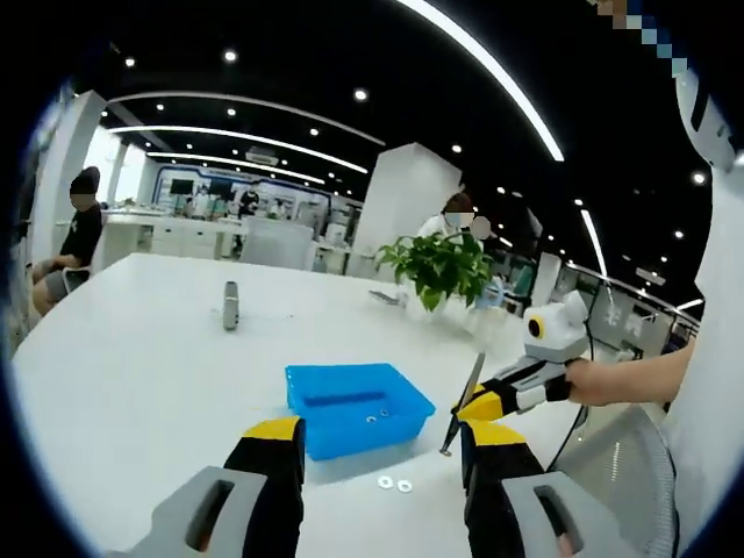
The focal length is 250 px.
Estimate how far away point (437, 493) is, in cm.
20.9
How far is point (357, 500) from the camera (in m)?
0.184
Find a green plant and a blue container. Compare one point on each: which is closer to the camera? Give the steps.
Green plant: at (445, 267), depth ~ 73.1 cm
Blue container: at (357, 407), depth ~ 33.0 cm
Compare the depths: 33.0 < 73.1
Closer to the camera: blue container
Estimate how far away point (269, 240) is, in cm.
143.4
